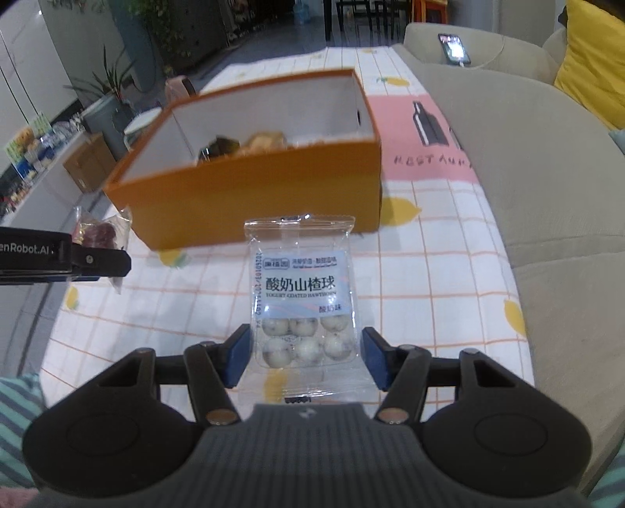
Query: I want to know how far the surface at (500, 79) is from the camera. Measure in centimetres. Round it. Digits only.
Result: 56
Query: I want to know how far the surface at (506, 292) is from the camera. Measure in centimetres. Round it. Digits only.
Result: 24
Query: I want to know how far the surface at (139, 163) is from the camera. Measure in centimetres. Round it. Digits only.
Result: 32
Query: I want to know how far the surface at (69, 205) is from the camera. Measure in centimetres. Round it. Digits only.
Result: 126
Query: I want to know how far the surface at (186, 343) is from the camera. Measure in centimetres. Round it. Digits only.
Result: 27
